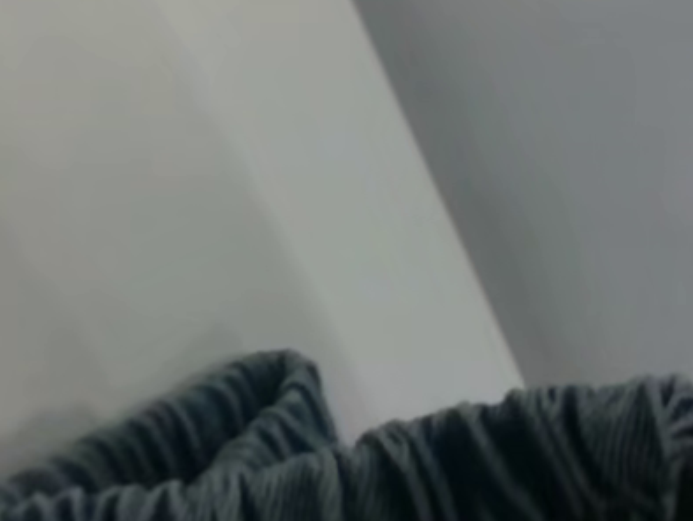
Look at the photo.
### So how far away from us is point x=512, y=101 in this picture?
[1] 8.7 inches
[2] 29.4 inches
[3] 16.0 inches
3

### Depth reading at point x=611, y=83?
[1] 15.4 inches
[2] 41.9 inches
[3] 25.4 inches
1

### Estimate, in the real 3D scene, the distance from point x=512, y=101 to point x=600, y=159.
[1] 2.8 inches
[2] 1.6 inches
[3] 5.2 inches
2

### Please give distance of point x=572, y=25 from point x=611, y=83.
1.0 inches

